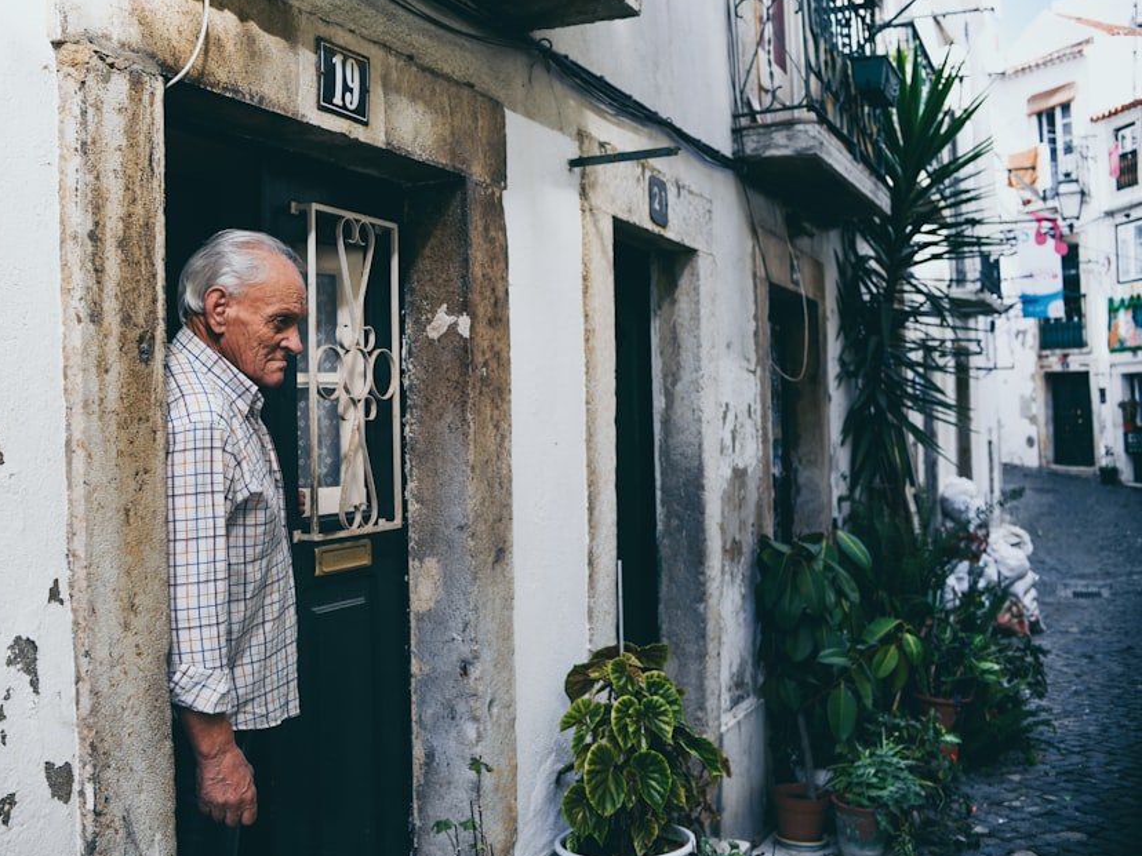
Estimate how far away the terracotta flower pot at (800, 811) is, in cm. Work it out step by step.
Edges: (800, 783), (800, 847)
Physical size ≈ 32.2 cm
Size in pixels = 847 − 783 = 64 px
Focal length ≈ 1150 px
Depth = focal length × physical size ÷ size in pixels = 1150 × 32.2 ÷ 64 = 578.6 cm
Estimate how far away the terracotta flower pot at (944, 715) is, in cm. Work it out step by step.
Edges: (918, 701), (967, 701)
Physical size ≈ 28.3 cm
Size in pixels = 967 − 918 = 49 px
Depth = focal length × physical size ÷ size in pixels = 1150 × 28.3 ÷ 49 = 664.2 cm
